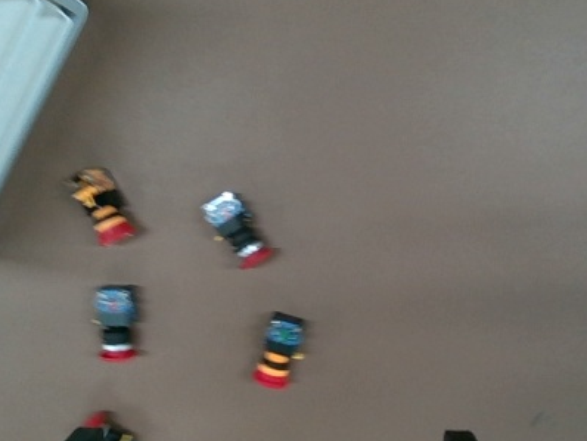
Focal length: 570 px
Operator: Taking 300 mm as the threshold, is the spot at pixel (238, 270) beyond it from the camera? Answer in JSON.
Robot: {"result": true}
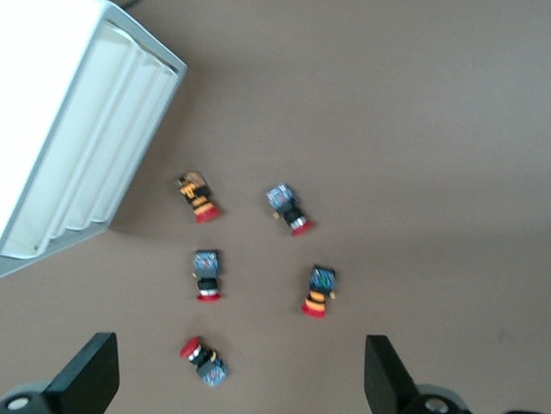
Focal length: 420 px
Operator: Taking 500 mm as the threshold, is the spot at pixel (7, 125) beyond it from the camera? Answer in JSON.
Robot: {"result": false}
